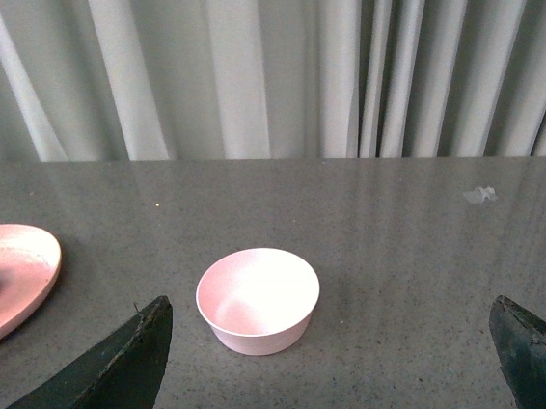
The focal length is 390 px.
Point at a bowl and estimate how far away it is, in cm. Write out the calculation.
Position in the image: (258, 299)
Endpoints: (213, 332), (309, 264)
Span in the image = sqrt((309 - 213)^2 + (332 - 264)^2) = 118 px
Real span ≈ 12.1 cm
Distance = focal length * real span / span in the image = 390 * 12.1 / 118 = 40.0 cm
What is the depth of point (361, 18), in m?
0.59
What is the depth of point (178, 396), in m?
0.33
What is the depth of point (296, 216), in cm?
57.5
